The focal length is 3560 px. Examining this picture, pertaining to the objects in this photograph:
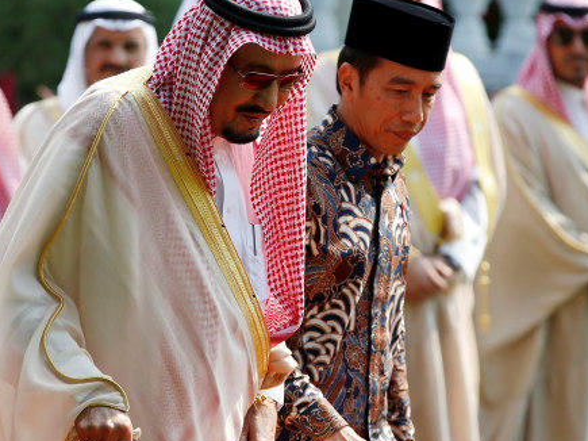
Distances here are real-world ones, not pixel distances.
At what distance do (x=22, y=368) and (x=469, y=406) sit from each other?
5.97m

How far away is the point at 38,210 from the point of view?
7.26 metres

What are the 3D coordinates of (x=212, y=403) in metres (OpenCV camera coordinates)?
(-0.17, 0.39, 7.57)

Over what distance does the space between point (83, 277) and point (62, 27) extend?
1701 cm

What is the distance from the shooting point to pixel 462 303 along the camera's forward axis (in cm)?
1356

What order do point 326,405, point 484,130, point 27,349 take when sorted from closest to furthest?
point 27,349 < point 326,405 < point 484,130

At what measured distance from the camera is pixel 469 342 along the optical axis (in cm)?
1341

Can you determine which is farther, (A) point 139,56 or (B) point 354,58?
(A) point 139,56

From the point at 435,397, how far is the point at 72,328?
567 centimetres

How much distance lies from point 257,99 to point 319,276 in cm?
120

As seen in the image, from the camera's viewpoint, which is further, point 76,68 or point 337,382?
point 76,68

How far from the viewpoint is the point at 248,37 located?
24.8 feet

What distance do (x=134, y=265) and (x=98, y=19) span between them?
8.98 m

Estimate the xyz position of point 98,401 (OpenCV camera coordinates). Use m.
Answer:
(-0.38, 0.35, 6.91)

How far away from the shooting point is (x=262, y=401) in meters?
8.09

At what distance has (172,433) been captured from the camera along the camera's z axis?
7.46m

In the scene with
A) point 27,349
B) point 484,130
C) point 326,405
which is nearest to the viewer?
point 27,349

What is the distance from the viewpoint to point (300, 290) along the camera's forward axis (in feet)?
26.6

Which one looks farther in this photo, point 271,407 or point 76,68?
point 76,68

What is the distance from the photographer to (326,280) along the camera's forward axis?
8.82 metres

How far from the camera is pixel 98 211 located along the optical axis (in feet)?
24.1

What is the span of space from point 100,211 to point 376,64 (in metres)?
2.08

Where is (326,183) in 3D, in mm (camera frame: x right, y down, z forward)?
(82, -94, 8969)
